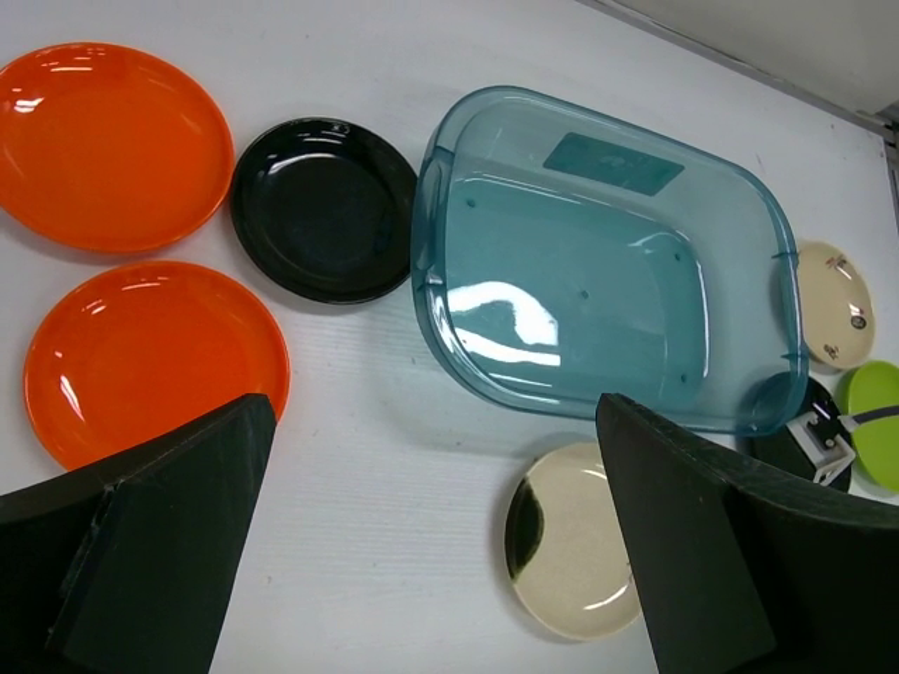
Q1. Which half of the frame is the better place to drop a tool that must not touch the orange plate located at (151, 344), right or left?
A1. Right.

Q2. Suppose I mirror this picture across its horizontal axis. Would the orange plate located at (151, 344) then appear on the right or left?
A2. Left.

